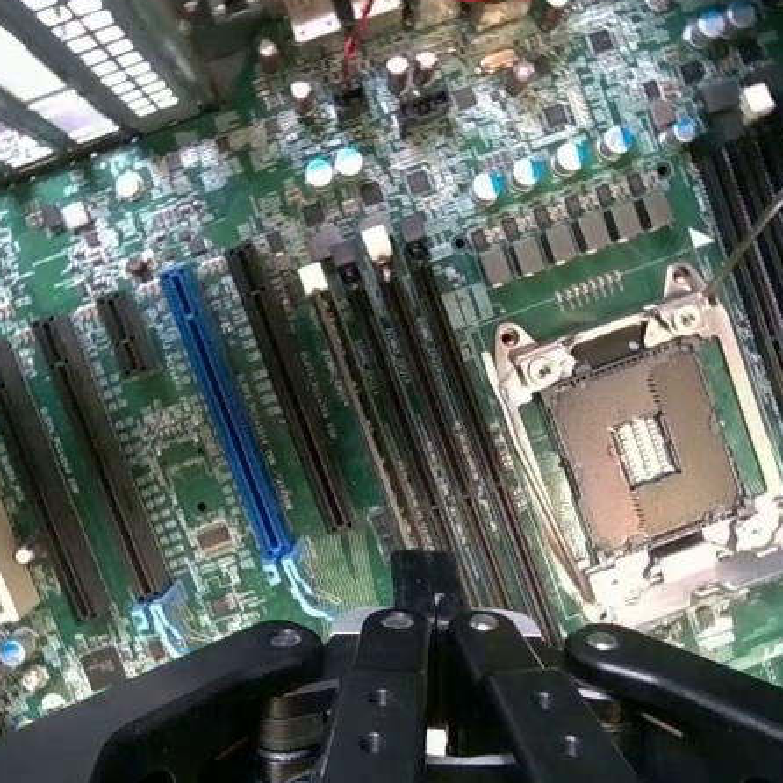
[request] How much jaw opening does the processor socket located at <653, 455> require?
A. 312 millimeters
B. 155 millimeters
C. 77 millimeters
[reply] C
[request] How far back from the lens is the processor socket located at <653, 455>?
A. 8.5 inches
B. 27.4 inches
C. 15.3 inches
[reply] A
